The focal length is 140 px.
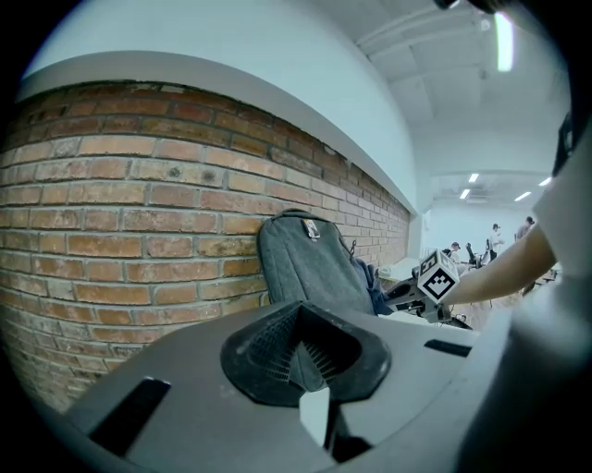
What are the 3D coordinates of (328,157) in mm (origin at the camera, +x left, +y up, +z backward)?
(-137, 345, -563)

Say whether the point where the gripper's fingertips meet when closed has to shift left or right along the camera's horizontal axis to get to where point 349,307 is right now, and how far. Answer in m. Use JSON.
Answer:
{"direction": "right", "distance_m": 0.095}

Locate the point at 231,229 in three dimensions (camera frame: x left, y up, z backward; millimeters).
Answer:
(175, 15, -348)

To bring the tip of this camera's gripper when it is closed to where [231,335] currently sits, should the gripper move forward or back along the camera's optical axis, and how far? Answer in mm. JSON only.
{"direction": "back", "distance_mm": 48}

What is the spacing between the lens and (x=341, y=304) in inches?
9.91

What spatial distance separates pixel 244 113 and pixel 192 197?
0.295 meters

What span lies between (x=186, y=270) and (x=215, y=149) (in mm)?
316

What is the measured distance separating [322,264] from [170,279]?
370mm

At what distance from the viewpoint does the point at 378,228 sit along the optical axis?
95.6cm

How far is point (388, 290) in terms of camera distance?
12.87 inches

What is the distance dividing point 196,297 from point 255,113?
56.2 centimetres

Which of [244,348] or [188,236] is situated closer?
[244,348]

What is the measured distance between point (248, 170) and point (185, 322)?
0.455 meters

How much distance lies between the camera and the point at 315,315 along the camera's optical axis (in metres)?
0.087

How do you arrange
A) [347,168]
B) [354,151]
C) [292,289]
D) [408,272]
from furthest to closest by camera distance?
[408,272] > [347,168] > [354,151] > [292,289]

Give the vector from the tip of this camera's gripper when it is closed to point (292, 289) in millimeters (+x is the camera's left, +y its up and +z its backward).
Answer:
(17, -46, -134)

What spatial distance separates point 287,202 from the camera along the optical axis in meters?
0.452

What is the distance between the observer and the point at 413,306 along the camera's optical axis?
0.238 m

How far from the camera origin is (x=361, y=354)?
0.157ft

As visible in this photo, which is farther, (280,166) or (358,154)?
(358,154)

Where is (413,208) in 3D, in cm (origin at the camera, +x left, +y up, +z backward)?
(-138.2, 32.1, -136.5)

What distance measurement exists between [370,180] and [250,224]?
32.87 inches

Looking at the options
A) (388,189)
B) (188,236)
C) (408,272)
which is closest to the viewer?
(188,236)

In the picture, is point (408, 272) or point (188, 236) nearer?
point (188, 236)

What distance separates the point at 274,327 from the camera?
0.076m

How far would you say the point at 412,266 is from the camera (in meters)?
1.219

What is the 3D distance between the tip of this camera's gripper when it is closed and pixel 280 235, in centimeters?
24.0
